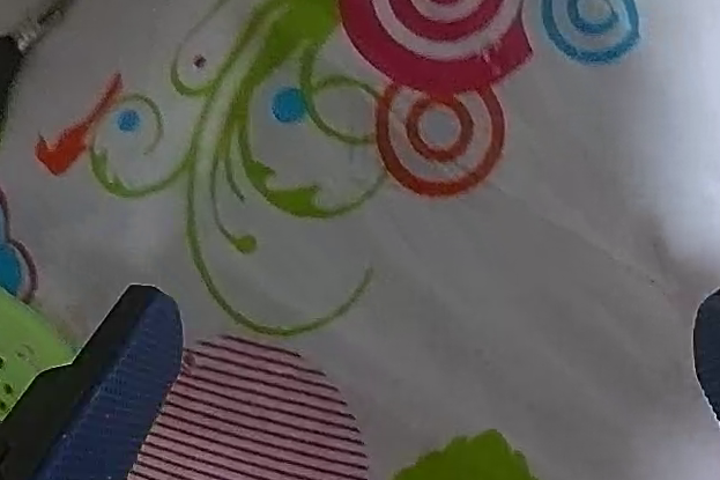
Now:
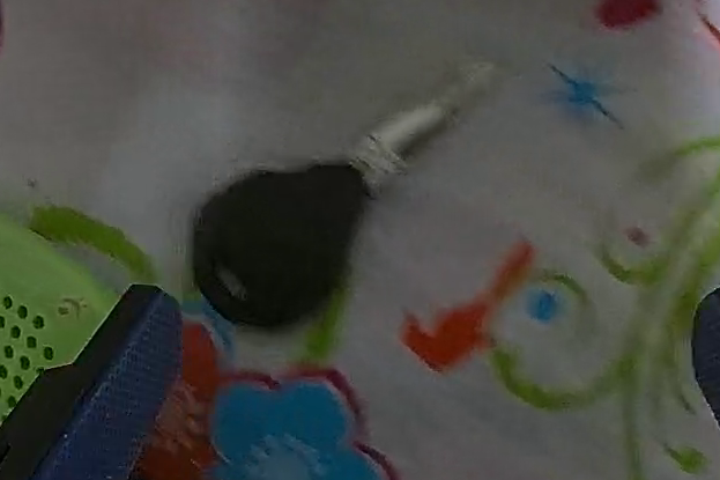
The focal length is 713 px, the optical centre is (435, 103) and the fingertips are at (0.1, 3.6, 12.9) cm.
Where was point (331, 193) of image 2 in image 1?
out of view
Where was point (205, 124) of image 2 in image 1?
out of view
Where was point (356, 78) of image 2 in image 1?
out of view
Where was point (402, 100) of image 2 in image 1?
out of view
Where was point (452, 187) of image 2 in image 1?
[72, 43]
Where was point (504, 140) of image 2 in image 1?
[108, 5]
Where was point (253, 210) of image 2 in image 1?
out of view
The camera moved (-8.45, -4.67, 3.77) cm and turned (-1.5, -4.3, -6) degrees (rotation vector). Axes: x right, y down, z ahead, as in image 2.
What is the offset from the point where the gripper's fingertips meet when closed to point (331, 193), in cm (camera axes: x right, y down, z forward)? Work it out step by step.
Same point in image 1: out of view, so can't triangulate
Depth by eye ≈ 13.9 cm
Right of the camera = (x − centre x) × depth / focal length = (331 − 435) × 13.9 / 713 = -2.0 cm
Down from the camera = (y − centre y) × depth / focal length = (193 − 103) × 13.9 / 713 = 1.8 cm
From the fingertips = (right, down, depth) − fingertips = (-2.0, 1.8, 13.9) − (0.1, 3.6, 12.9) = (-2.1, -1.8, 1.0) cm
Is that point where the fingertips would close? maybe
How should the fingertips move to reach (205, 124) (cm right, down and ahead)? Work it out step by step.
Same point in image 1: out of view, so can't triangulate
Depth by eye ≈ 14.7 cm
Right of the camera ≈ -4.9 cm
Down from the camera ≈ 0.5 cm
From the fingertips = (right, down, depth) − fingertips = (-4.9, 0.5, 14.7) − (0.1, 3.6, 12.9) = (-5.0, -3.1, 1.8) cm
Is that point where the fingertips would close? no
